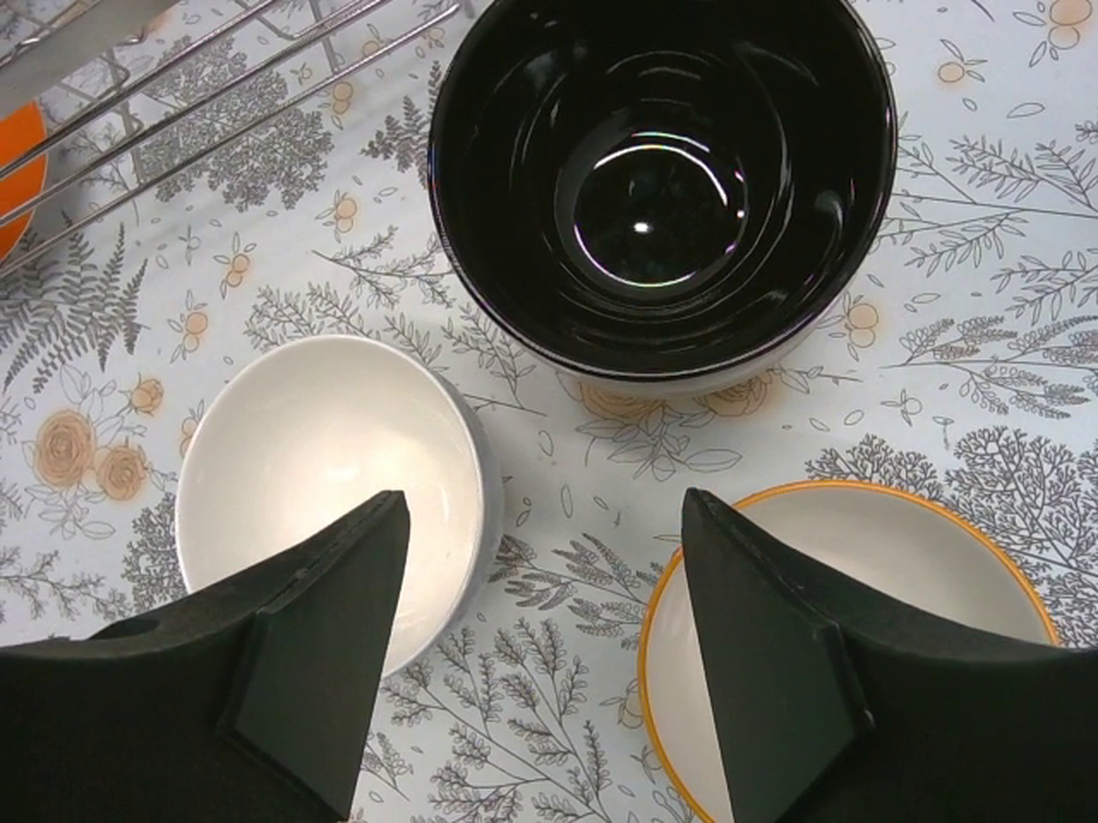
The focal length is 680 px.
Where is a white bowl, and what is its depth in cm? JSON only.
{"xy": [333, 420], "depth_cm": 26.8}
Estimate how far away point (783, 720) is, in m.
0.09
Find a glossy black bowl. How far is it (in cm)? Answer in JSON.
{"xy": [661, 172], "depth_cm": 20.4}
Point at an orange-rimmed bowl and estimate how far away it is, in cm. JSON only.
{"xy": [898, 540], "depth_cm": 20.0}
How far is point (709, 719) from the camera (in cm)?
21.7
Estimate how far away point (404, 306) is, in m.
0.30
